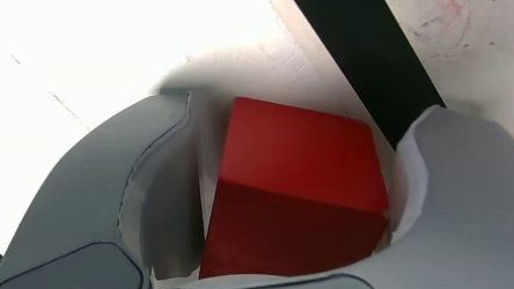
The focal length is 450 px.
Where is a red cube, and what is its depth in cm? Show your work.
Pixel: (300, 202)
Endpoints: (218, 186), (387, 219)
Size in pixels = sqrt((387 - 218)**2 + (219 - 186)**2) = 172 px
Real size ~ 3.9 cm
Depth = focal length * real size / size in pixels = 450 * 3.9 / 172 = 10.2 cm
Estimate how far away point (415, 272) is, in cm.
6.1
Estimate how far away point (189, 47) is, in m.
0.13
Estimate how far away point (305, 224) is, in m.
0.11
